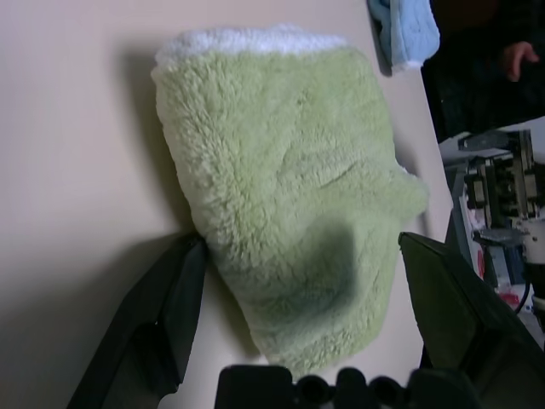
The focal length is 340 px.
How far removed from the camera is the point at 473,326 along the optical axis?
75mm

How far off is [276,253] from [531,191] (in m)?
0.32

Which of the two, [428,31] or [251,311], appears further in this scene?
[428,31]

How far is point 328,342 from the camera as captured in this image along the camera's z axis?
13.5cm

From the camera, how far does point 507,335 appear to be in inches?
2.75

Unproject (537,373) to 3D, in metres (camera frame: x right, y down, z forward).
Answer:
(0.050, 0.031, 0.063)

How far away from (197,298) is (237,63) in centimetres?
7.9

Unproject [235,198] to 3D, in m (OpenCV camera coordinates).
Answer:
(-0.013, -0.003, 0.114)

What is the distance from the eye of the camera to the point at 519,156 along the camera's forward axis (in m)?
0.33

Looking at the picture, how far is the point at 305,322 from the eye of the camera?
129mm

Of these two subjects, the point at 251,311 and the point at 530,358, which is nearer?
the point at 530,358

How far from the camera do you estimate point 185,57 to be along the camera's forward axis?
105 mm

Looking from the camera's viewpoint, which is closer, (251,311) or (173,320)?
(173,320)

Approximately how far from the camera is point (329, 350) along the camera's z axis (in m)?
0.14

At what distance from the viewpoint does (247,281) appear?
0.12m

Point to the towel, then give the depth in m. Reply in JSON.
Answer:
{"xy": [289, 196], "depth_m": 0.127}

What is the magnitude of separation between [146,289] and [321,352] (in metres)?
0.08

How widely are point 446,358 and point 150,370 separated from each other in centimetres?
7.3
